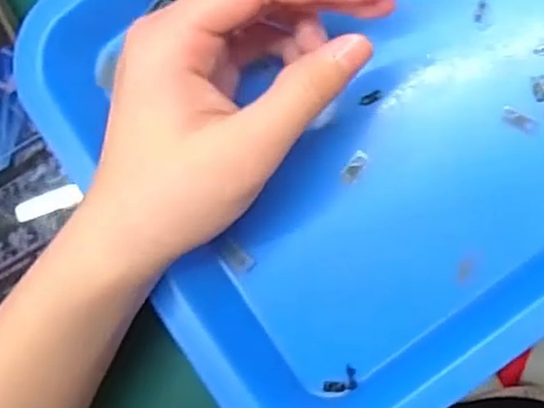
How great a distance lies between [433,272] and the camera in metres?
0.293

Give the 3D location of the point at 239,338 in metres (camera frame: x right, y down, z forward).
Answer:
(-0.011, 0.053, 0.301)

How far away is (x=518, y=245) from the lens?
0.279 metres

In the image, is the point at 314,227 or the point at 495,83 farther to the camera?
the point at 314,227

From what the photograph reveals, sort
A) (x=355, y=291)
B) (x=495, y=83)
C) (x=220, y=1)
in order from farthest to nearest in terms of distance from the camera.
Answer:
(x=355, y=291) > (x=495, y=83) > (x=220, y=1)

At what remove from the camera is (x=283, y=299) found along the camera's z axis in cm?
30.6

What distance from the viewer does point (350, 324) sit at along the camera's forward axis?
303mm

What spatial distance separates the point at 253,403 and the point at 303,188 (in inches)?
3.36

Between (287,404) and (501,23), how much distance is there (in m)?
0.177

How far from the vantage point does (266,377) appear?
0.299 m

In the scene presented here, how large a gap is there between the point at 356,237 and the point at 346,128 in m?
0.047

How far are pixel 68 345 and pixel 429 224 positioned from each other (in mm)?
140

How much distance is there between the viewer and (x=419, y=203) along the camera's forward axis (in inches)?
11.56

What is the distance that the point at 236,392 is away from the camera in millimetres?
293

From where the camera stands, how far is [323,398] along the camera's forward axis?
0.980 feet

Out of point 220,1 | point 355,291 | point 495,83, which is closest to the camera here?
point 220,1

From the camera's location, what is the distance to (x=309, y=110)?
23.2 cm

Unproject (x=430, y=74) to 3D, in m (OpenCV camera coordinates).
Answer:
(0.067, -0.054, 0.284)

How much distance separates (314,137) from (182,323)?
9.0cm

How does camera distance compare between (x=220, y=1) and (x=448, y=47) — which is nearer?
(x=220, y=1)

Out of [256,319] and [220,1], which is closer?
[220,1]

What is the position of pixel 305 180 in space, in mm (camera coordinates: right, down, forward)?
(15, -10, 302)

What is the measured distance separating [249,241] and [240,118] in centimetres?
8.6
